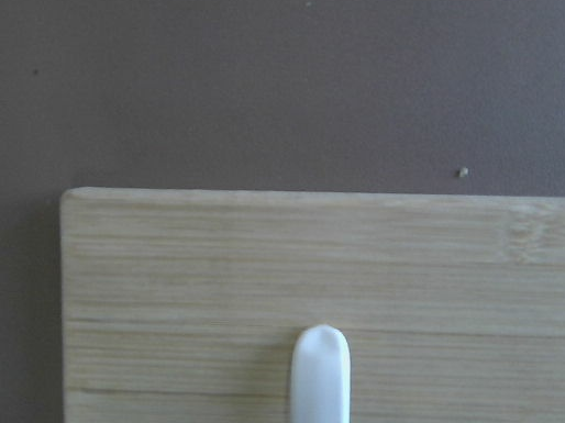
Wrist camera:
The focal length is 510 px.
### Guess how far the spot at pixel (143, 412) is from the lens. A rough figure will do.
About 0.16 m.

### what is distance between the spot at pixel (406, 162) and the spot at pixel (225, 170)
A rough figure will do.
About 0.06 m.

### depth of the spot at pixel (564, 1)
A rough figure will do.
About 0.16 m.

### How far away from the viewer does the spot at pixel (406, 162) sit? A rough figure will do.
About 0.17 m.

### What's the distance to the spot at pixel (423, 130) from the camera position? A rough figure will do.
About 0.17 m.

